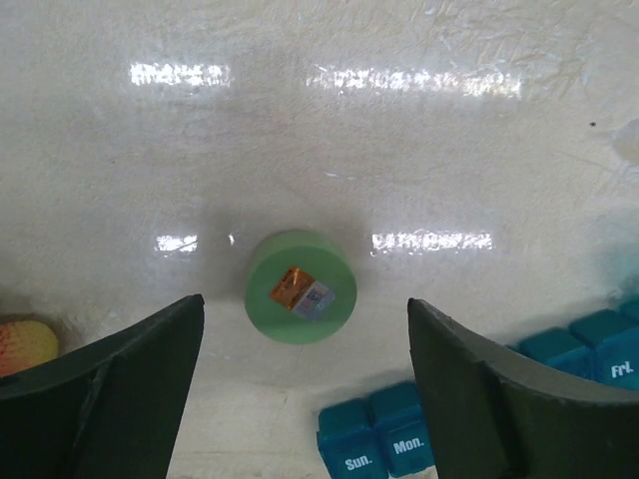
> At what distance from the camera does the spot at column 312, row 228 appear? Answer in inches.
Its depth is about 7.0 inches.
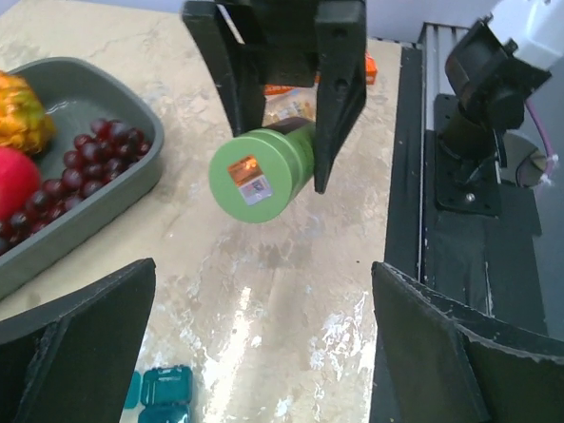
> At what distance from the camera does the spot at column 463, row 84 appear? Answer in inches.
Its depth is about 14.5 inches.
